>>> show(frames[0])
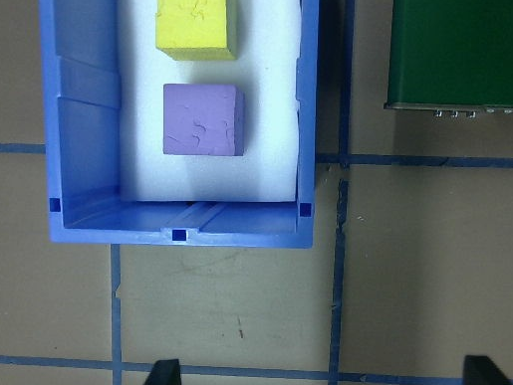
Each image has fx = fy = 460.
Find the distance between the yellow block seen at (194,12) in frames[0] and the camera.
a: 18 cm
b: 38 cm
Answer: b
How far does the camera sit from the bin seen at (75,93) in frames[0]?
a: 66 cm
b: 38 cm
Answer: b
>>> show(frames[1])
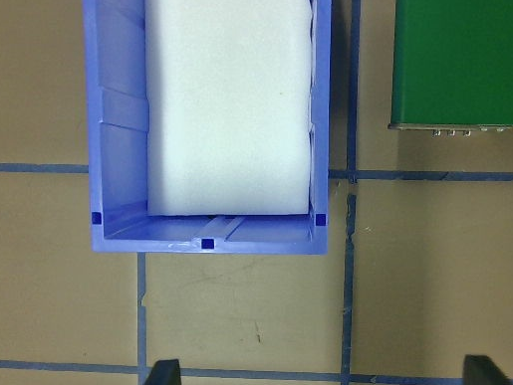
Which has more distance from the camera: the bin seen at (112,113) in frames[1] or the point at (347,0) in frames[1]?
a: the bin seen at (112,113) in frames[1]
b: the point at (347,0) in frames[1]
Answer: b
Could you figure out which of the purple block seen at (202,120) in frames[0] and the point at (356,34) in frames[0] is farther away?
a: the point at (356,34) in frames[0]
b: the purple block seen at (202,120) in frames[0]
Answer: a
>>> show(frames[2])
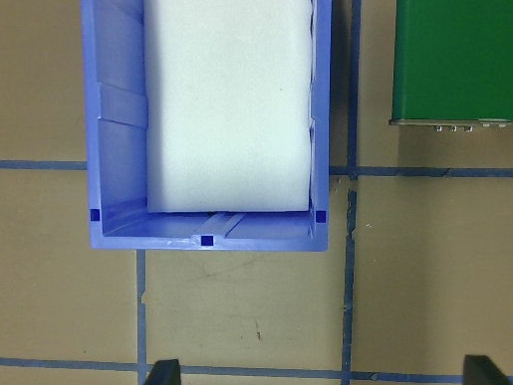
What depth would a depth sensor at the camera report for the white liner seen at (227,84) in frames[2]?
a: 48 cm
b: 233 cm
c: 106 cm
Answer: a
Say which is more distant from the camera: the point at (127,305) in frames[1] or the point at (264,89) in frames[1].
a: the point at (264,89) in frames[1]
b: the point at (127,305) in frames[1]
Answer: b
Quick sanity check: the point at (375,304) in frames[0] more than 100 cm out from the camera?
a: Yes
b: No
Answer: b
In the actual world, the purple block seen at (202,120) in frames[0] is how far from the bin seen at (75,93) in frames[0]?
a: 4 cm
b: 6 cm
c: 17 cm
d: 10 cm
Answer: d
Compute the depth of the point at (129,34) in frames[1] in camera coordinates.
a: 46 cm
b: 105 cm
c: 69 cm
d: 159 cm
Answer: a
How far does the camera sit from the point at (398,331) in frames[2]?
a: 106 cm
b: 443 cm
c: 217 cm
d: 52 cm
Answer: d
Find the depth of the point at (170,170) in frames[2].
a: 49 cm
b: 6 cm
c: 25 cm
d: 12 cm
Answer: a
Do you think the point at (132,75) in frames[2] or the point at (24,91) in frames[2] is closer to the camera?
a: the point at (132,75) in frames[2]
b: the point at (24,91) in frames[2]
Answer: a
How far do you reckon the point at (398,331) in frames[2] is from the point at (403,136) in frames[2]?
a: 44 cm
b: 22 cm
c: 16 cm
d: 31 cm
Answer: b
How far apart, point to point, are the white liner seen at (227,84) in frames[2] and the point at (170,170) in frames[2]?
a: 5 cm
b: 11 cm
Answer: b
